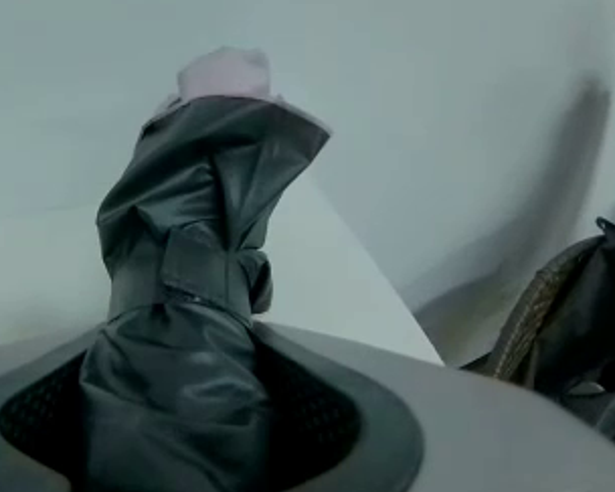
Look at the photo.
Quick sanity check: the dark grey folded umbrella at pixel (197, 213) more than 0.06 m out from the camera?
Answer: Yes
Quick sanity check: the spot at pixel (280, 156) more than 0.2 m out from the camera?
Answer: No
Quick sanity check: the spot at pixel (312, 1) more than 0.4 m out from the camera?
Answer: No
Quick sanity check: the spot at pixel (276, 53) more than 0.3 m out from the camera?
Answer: No
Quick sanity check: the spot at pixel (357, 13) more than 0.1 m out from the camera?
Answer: Yes
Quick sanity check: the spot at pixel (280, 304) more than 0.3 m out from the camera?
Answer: No
